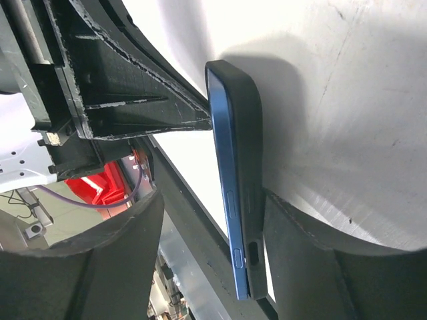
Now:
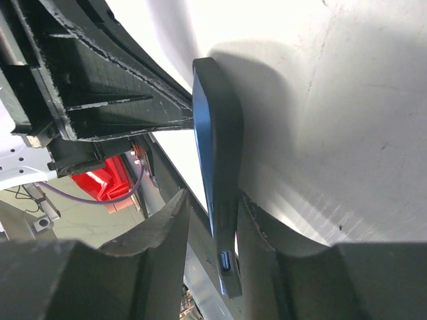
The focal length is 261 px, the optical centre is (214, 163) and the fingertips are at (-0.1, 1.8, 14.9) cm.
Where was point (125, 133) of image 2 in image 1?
[140, 133]
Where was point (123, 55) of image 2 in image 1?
[142, 57]
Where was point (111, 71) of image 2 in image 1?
[129, 72]
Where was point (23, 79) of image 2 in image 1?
[47, 78]
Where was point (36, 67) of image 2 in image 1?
[60, 66]
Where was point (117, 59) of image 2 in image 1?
[138, 60]
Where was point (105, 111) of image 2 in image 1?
[121, 111]
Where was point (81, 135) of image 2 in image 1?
[97, 134]
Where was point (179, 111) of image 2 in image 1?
[193, 112]
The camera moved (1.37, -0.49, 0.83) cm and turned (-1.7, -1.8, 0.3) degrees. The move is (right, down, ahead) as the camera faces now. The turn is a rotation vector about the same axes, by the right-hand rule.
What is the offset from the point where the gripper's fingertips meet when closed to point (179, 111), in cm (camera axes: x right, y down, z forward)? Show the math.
Same point in image 1: (193, 112)
Lens distortion: small
Corrected for the turn = (193, 112) rotated by (1.7, 1.8, -0.3) degrees = (201, 104)
Parallax in x = 201 - 179 = 22 px
Pixels from centre = 201 - 214 = -13 px
Depth = (focal length * move right - pixels from centre * move ahead) / parallax = (261 * 1.37 - (-13) * 0.83) / 22 = (357.57 - (-10.79)) / 22 = 368.36 / 22 = 16.7 cm
Right of the camera = (x - centre x) * depth / focal length = (179 - 214) * 16.7 / 261 = -2.2 cm
Down from the camera = (y - centre y) * depth / focal length = (111 - 163) * 16.7 / 261 = -3.3 cm
From the fingertips = (right, down, depth) - fingertips = (-2.2, -3.3, 16.7) - (-0.1, 1.8, 14.9) = (-2.1, -5.1, 1.8) cm
Between the fingers? no
